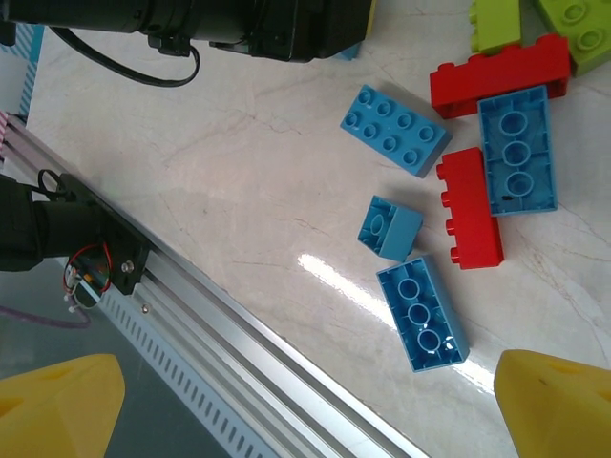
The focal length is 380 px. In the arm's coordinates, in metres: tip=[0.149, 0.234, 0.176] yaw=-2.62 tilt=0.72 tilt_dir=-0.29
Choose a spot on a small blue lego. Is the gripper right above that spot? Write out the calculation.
Small blue lego: at (431, 333)
Where the gripper would land: (437, 296)
Offset right in the image ≈ -0.005 m
Offset up in the image ≈ -0.023 m
Image right, in the arm's axes = (cos(yaw), sin(yaw)) = (cos(-2.62), sin(-2.62)) = (-0.867, -0.498)
Image up, in the arm's axes = (-sin(yaw), cos(yaw)) = (0.498, -0.867)
Move = offset right · image right + offset up · image up = -0.005 · (-0.867, -0.498) + (-0.023) · (0.498, -0.867) = (-0.007, 0.022) m
New position = tip + move = (0.149, 0.234) + (-0.007, 0.022) = (0.142, 0.256) m
Distance to move = √((-0.007)² + 0.022²) = 0.023 m
Lined up (within 0.02 m)? 0.023 ≥ 0.02, so no
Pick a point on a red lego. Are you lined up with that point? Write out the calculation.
Red lego: at (516, 69)
Where the gripper would land: (437, 296)
Offset right in the image ≈ 0.045 m
Offset up in the image ≈ 0.117 m
Image right, in the arm's axes = (cos(yaw), sin(yaw)) = (cos(-2.62), sin(-2.62)) = (-0.867, -0.498)
Image up, in the arm's axes = (-sin(yaw), cos(yaw)) = (0.498, -0.867)
Move = offset right · image right + offset up · image up = 0.045 · (-0.867, -0.498) + 0.117 · (0.498, -0.867) = (0.019, -0.124) m
New position = tip + move = (0.149, 0.234) + (0.019, -0.124) = (0.168, 0.110) m
Distance to move = √(0.019² + (-0.124)²) = 0.125 m
Lined up (within 0.02 m)? 0.125 ≥ 0.02, so no
